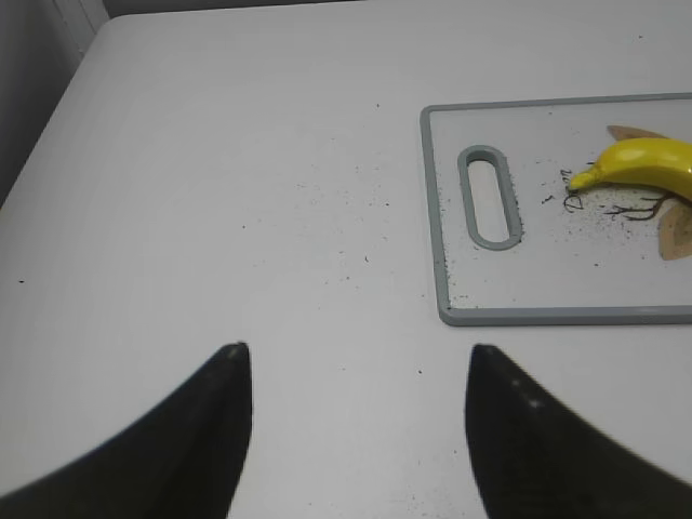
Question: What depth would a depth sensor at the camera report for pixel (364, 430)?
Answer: 32.6 cm

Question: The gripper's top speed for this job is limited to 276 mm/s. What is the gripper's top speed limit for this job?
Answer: The top speed limit is 276 mm/s.

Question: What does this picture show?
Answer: A white tabletop with a gray-rimmed cutting board holding a yellow banana and some brown and dark bits, seen between two dark gripper fingers.

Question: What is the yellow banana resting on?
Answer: It is on the cutting board.

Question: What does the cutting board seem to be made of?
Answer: It seems to be made of plastic.

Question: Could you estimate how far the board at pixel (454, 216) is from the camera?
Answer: 41.7 cm

